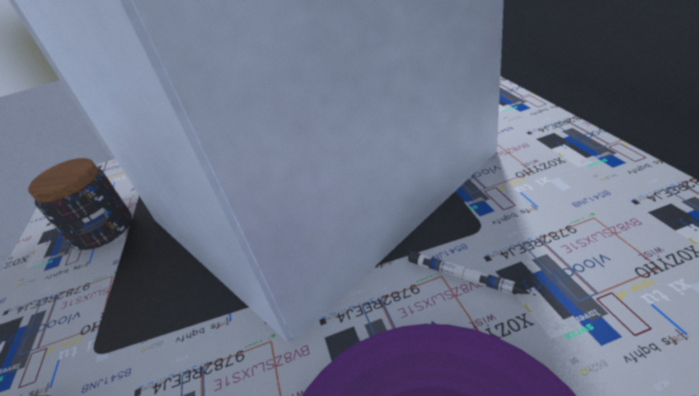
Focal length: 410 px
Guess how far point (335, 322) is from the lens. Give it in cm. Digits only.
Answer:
37.9
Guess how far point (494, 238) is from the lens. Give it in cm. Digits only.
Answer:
42.3
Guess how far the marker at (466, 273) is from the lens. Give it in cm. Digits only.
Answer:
38.2
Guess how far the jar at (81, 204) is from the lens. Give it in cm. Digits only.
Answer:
49.9
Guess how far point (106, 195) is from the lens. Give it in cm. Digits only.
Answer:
52.6
